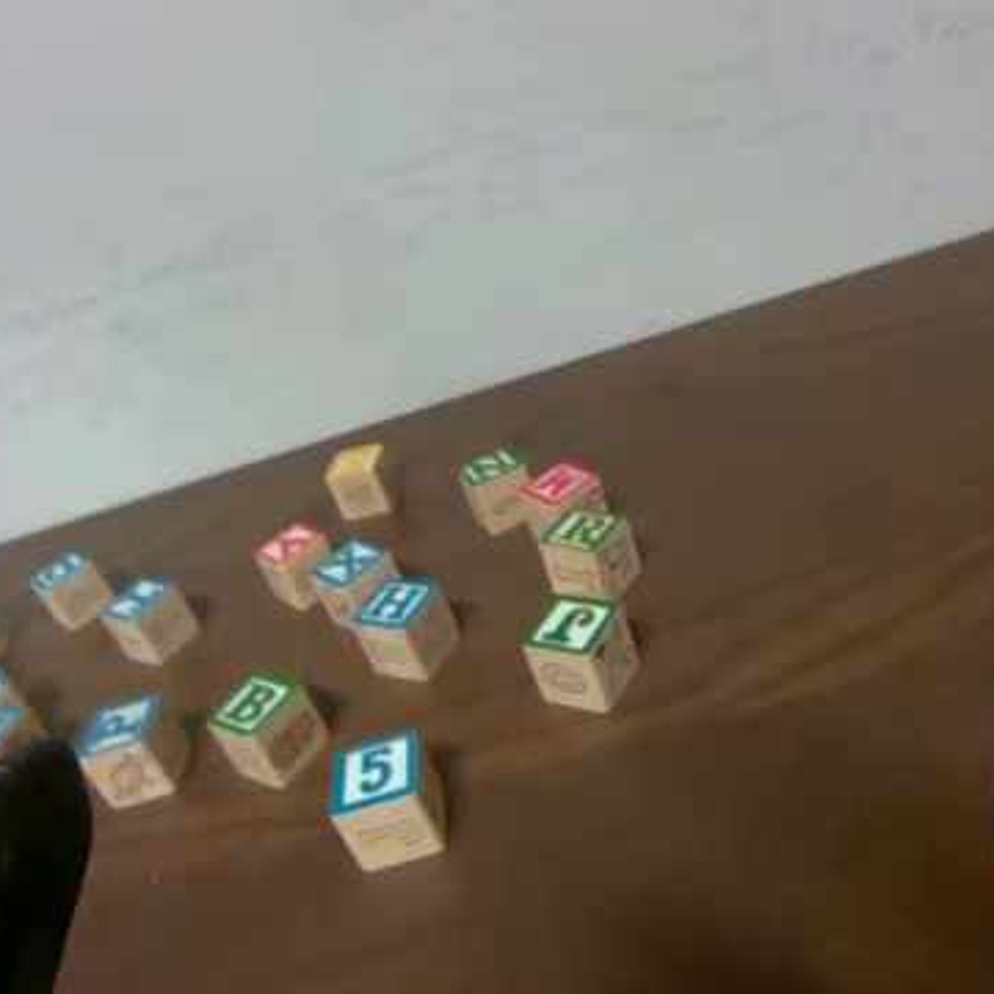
Does the width of the cube seen at (578, 644) exceed 10 cm? (Y/N)
N.
From this photo, how wide is the block seen at (387, 802), in centimetres?
3.7
Please report the distance between the lens and the block seen at (387, 802). Use centimetres.
28.9
